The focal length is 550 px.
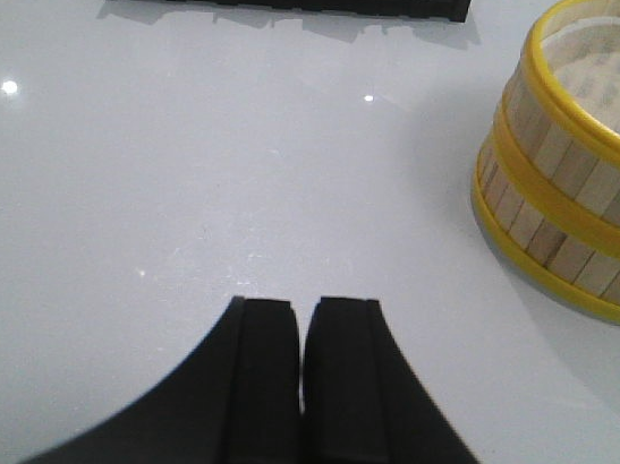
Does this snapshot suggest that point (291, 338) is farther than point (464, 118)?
No

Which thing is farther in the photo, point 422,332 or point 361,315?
point 422,332

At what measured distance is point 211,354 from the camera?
0.306 feet

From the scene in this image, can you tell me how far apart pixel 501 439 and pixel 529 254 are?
128mm

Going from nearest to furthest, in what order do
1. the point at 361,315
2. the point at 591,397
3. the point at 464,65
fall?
the point at 361,315
the point at 591,397
the point at 464,65

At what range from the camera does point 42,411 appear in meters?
0.314

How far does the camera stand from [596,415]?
0.334m

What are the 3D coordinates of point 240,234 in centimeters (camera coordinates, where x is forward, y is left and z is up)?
(40.4, 5.0, -0.2)

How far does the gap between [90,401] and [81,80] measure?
31.7 cm

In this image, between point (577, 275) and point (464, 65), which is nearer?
point (577, 275)

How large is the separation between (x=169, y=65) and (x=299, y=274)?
0.278m

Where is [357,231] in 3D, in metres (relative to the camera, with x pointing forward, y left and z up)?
(0.414, -0.035, 0.000)

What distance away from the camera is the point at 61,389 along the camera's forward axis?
32.2cm

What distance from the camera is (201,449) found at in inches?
2.77

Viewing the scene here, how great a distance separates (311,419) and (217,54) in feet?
1.705

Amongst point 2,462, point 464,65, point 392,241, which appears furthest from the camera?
point 464,65

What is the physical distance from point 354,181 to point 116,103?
0.226 metres

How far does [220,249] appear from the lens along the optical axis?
39.4 centimetres

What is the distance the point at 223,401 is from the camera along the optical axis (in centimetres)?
8.1

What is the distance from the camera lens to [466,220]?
42.7cm

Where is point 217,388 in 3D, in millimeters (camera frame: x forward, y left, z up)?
(84, 14, -23)

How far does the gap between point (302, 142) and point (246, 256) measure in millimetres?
131

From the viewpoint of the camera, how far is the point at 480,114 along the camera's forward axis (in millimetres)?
514
